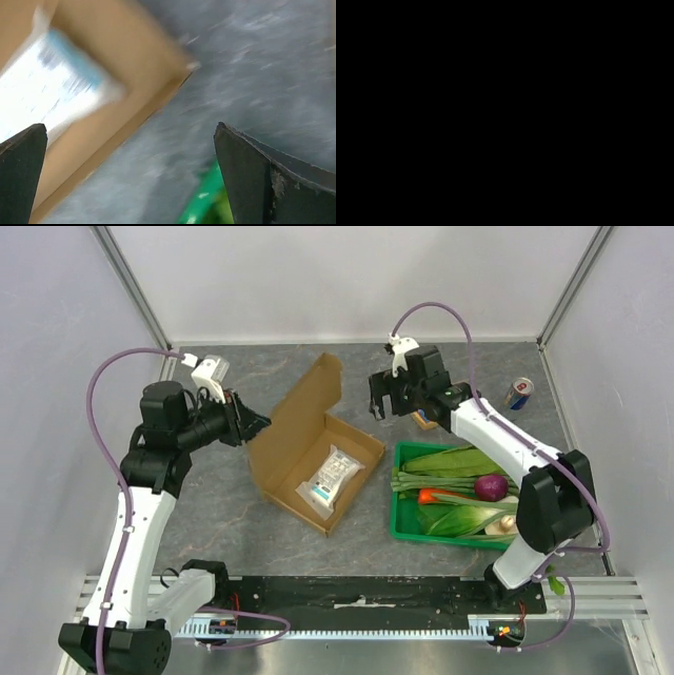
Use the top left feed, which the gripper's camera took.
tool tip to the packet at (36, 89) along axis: 0.085 m
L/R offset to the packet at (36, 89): Left 0.080 m
